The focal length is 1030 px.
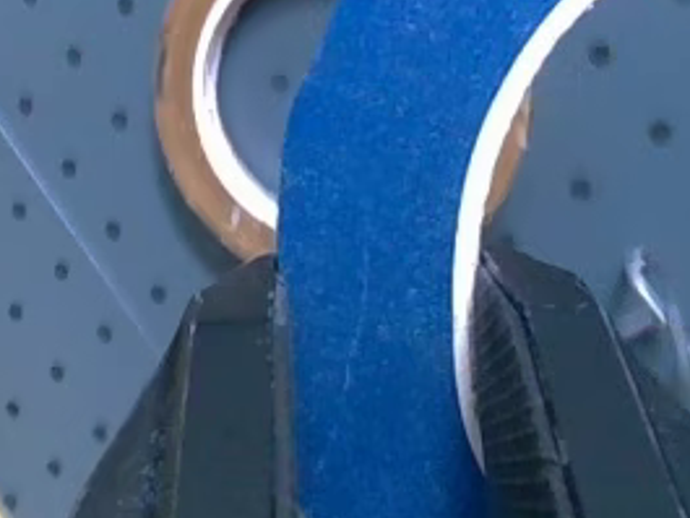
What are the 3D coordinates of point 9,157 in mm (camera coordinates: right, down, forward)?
(-104, -32, 313)

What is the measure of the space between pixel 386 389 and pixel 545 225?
172mm

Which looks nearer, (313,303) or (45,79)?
(313,303)

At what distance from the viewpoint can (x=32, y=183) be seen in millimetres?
313

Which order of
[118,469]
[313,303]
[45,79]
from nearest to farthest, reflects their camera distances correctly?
[118,469] < [313,303] < [45,79]

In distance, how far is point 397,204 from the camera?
0.310 ft

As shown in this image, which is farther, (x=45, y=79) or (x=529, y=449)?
(x=45, y=79)

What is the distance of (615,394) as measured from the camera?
0.077m

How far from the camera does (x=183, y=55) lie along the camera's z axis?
0.890 feet

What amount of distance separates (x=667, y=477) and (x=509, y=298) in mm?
25

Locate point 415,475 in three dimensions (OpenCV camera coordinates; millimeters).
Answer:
(6, 19, 93)

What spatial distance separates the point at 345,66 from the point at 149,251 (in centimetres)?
21.6

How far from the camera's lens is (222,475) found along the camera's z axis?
0.224ft

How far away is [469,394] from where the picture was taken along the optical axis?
9.3 centimetres

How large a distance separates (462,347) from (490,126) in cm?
2.0

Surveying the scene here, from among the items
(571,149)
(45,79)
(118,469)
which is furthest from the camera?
(45,79)

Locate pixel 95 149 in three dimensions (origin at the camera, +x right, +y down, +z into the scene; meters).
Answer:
(-0.074, -0.033, 0.301)

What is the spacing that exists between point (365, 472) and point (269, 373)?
0.019m

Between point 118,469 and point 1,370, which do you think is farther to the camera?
point 1,370

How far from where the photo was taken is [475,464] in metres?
0.092

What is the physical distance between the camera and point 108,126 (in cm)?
29.8

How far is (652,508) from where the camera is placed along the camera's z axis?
6.7cm

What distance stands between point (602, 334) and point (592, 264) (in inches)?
6.95
